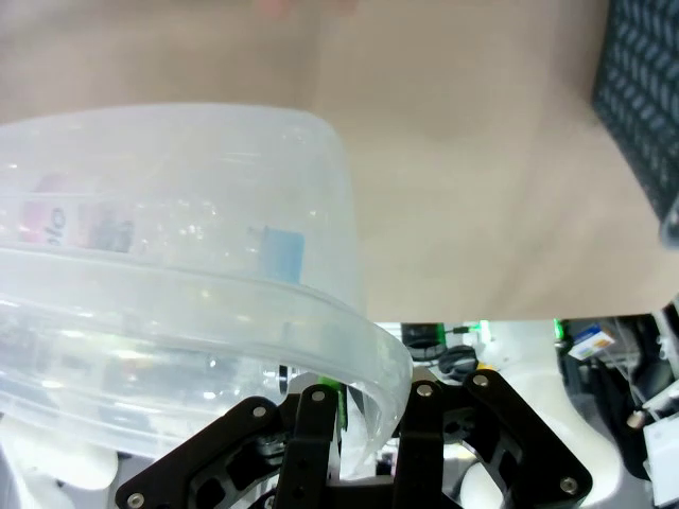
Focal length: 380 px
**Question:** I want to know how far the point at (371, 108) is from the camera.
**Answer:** ~9.6 in

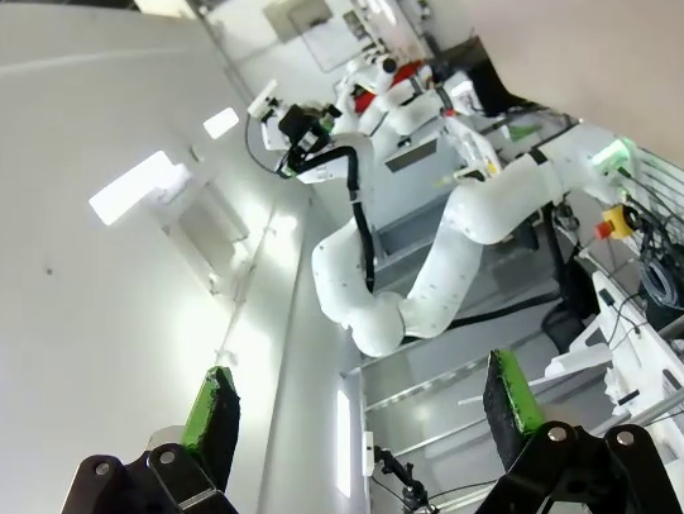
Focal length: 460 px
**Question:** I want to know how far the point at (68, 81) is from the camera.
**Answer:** ~107.0 in

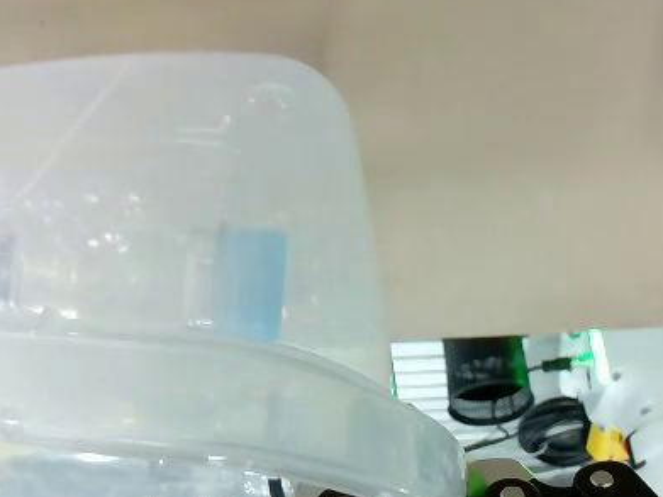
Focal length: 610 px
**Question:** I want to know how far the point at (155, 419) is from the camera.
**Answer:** ~3.2 in

